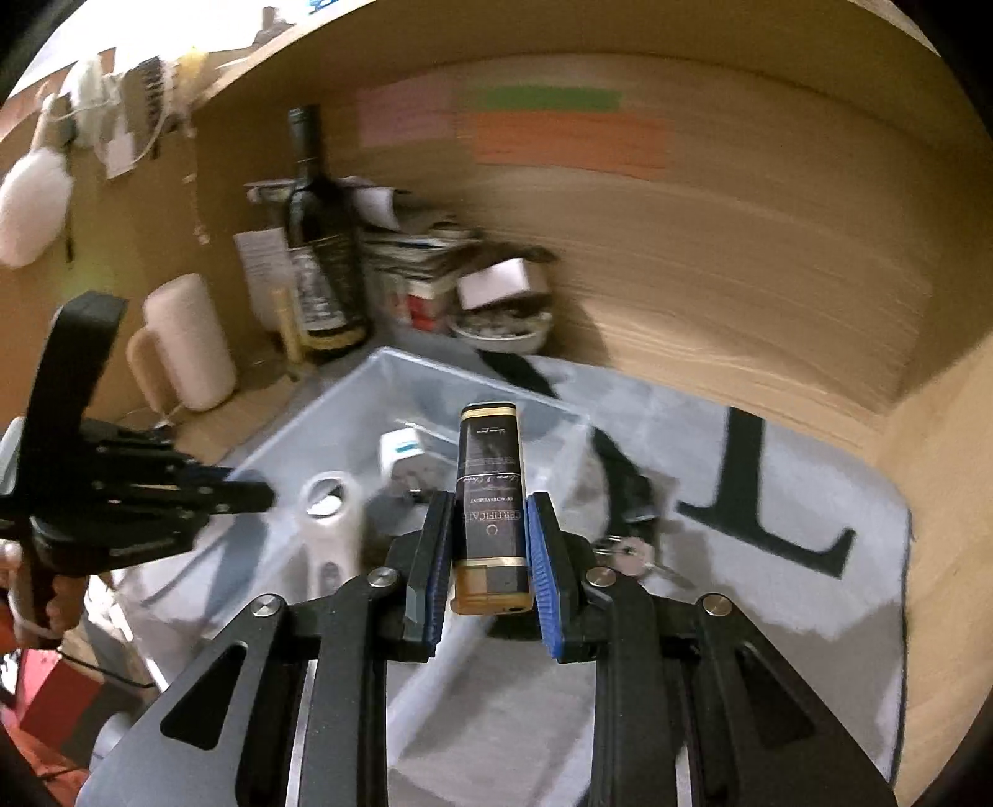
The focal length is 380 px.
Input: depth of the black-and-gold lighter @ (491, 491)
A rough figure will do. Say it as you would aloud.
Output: Five inches
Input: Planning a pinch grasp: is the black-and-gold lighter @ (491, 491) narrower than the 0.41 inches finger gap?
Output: No
